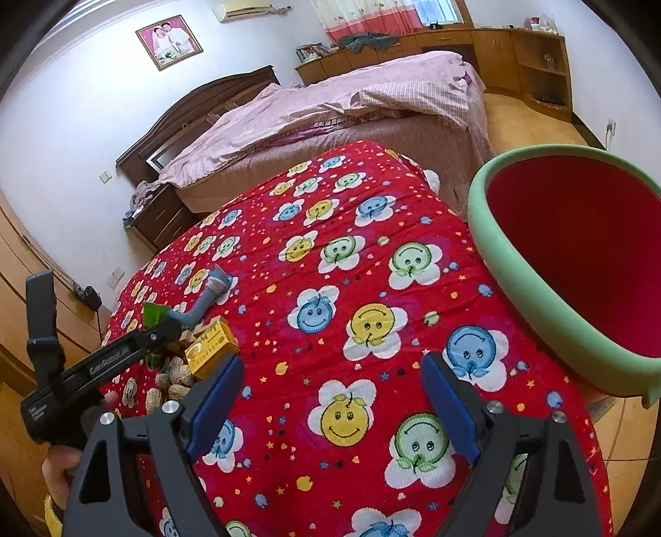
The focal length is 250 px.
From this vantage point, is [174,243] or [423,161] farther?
[423,161]

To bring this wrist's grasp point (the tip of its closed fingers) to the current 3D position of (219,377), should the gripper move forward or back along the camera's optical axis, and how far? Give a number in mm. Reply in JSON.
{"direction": "back", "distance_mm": 39}

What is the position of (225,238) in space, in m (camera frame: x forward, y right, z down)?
(0.299, -0.134, -0.061)

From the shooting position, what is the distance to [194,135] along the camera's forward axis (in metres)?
1.728

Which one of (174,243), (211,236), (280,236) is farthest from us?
(174,243)

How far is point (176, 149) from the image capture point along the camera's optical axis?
1636mm

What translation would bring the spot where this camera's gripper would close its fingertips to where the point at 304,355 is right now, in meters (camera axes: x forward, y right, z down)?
(0.023, -0.017, 0.005)

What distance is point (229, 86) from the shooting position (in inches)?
72.53

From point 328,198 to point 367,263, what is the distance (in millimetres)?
112

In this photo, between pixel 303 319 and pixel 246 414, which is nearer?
pixel 246 414

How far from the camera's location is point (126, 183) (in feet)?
4.659

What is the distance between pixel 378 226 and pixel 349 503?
0.186 meters

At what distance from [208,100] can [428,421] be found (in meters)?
2.764

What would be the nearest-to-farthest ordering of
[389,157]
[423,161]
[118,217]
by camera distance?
[389,157], [423,161], [118,217]

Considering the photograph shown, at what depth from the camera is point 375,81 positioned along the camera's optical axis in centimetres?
90.3

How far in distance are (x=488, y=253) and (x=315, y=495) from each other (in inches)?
6.32

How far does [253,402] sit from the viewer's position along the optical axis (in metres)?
0.145

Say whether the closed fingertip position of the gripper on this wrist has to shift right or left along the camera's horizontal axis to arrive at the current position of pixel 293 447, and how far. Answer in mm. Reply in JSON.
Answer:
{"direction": "left", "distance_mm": 22}

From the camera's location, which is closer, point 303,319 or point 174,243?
point 303,319

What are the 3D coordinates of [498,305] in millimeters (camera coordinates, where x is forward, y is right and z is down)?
(118, 92, 10)

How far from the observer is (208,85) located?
1661 millimetres

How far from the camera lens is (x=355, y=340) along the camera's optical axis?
0.144m

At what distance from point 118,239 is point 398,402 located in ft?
7.382

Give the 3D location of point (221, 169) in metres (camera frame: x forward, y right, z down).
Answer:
(1.134, -0.574, -0.617)

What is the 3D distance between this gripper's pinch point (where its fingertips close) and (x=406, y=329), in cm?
4.3

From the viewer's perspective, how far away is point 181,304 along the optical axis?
0.250 m

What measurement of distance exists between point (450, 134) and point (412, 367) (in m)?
0.685
